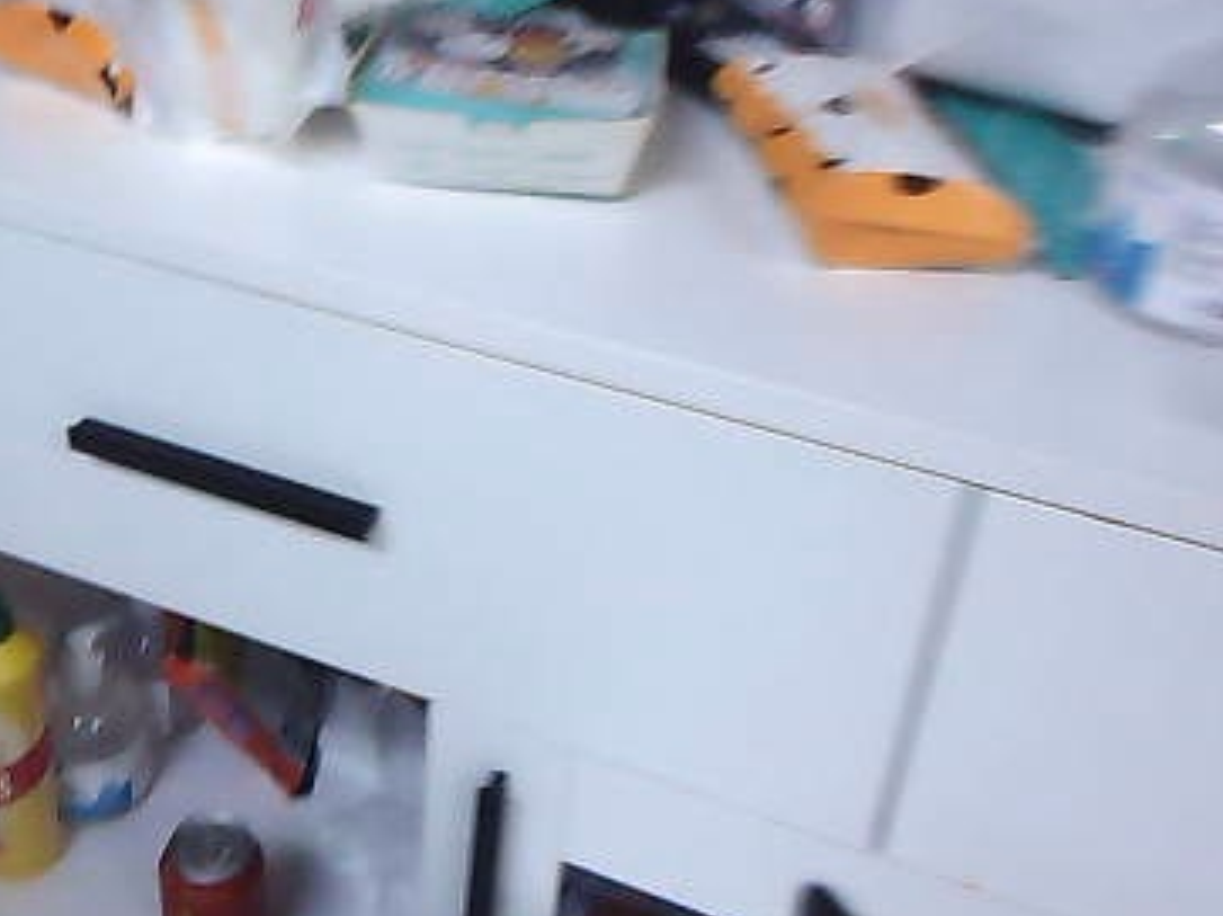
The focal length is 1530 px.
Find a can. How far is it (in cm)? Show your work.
Position in the image: (214, 863)
Opposite edges: (163, 905), (265, 905)
Apparent size = 265 - 163 = 102 px
Real size: about 6.4 cm
Depth = focal length * real size / apparent size = 1530 * 6.4 / 102 = 96.0 cm
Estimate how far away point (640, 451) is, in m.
0.57
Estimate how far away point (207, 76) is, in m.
0.67
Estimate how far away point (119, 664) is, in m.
1.10
